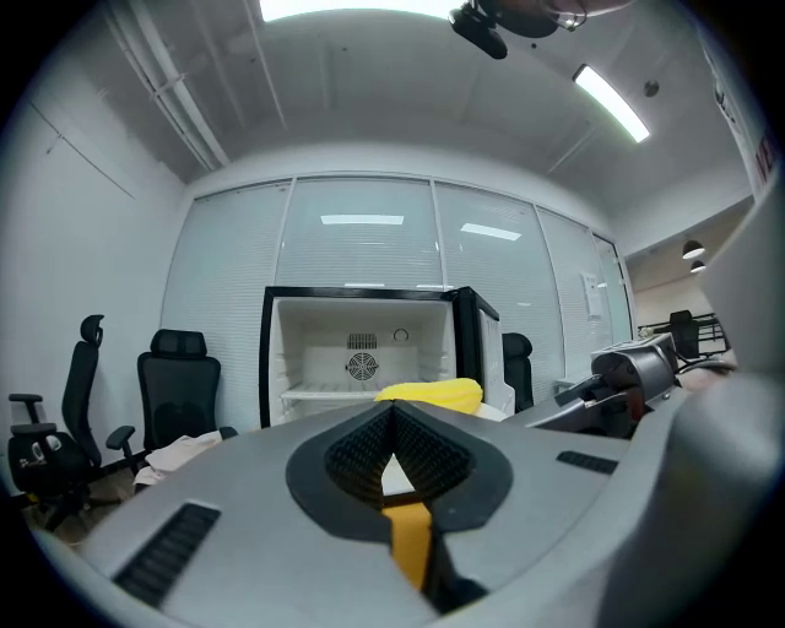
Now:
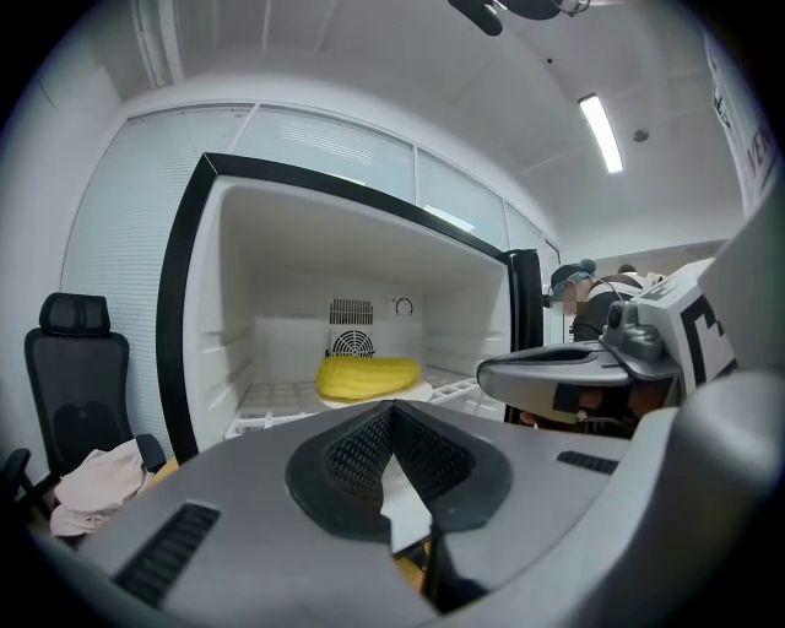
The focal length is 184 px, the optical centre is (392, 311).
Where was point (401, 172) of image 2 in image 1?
[422, 209]
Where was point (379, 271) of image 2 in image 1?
[369, 316]
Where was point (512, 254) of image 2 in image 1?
[455, 293]
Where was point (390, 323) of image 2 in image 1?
[390, 347]
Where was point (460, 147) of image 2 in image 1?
[478, 165]
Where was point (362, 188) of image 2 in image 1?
[329, 289]
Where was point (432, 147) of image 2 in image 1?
[449, 175]
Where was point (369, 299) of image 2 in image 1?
[373, 332]
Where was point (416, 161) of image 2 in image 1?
[434, 195]
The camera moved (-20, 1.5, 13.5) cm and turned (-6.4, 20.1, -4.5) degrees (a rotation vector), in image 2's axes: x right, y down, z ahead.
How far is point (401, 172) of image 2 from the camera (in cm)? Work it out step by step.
Same point in image 1: (422, 209)
Lens distortion: too large to triangulate
Depth ≈ 100.2 cm
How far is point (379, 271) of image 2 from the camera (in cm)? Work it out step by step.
Same point in image 1: (369, 316)
Lens distortion: small
Without the rotation = (369, 316) rotated by (6.4, -20.1, 4.5) degrees = (298, 290)
Disparity in x = 298 − 379 = -81 px
Pixels from centre = 298 − 392 = -94 px
Depth = (focal length × move right − pixels from centre × move ahead) ÷ disparity = (184 × (-20) − (-94) × 13.5) ÷ (-81) = (-3680 − (-1269)) ÷ (-81) = -2411 ÷ (-81) = 29.8 cm
